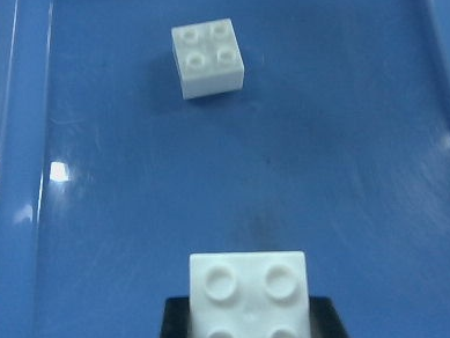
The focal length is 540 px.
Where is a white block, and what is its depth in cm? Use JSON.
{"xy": [250, 332], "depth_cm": 14.3}
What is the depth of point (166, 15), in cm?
30.7
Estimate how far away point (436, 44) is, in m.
0.30
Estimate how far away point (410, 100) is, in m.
0.29
